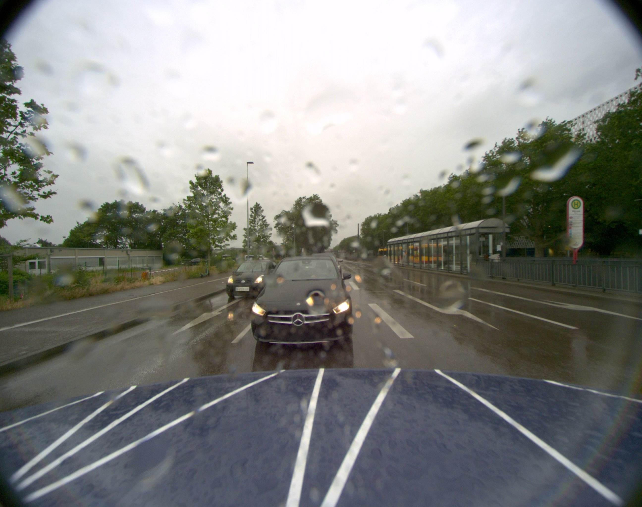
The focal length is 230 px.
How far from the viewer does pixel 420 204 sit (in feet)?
173

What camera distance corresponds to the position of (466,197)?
34.6 metres

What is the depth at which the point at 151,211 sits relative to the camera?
64.4 metres

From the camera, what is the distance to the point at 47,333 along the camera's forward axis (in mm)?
4884

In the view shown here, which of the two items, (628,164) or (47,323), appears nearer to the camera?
(47,323)

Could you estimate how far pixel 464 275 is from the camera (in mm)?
13212

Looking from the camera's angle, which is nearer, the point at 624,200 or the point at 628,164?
the point at 628,164

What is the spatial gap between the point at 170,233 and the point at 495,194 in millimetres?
64411

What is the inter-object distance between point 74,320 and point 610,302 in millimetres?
14219

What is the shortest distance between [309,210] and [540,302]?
5334 cm

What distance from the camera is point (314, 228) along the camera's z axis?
57.8 meters

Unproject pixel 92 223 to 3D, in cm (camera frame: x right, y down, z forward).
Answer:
(-5494, -767, 5395)

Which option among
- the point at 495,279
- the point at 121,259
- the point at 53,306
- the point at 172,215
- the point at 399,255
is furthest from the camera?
the point at 172,215

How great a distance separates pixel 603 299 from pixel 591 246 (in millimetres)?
50231

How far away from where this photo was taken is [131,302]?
26.0ft

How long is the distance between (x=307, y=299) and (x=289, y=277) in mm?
2947

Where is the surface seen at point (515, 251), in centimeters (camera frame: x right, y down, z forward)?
(5746, -129, 6701)

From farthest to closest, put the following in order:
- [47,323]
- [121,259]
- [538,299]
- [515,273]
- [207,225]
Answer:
[121,259]
[207,225]
[515,273]
[538,299]
[47,323]

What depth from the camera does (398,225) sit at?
66903mm

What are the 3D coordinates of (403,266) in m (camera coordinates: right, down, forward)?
(8.29, 1.05, 23.06)

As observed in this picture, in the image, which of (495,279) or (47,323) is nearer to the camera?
(47,323)

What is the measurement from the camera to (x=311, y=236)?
5799cm

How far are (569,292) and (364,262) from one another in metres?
33.0
